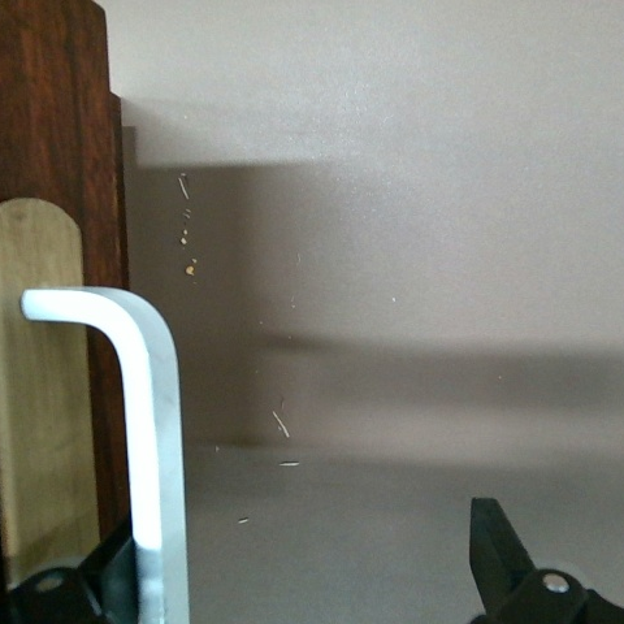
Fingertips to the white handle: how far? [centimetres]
My estimate: 8.8cm.
